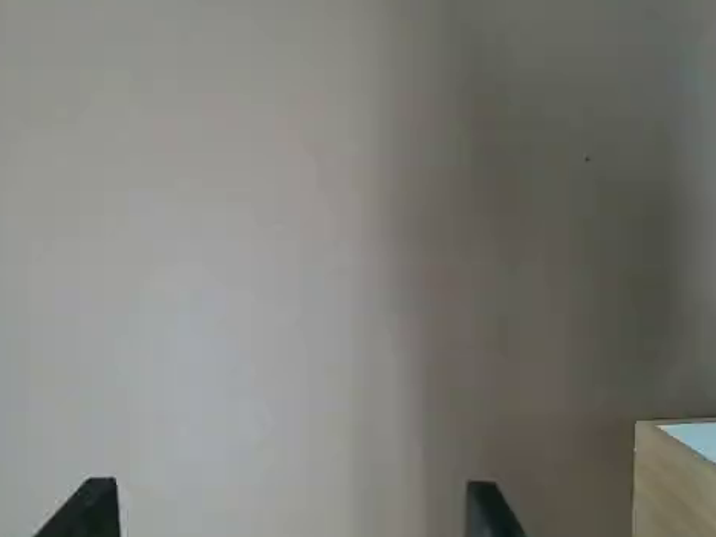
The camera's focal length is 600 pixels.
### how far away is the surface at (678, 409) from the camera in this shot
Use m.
0.601

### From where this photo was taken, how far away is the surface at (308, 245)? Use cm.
56.8

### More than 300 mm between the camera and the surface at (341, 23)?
Yes

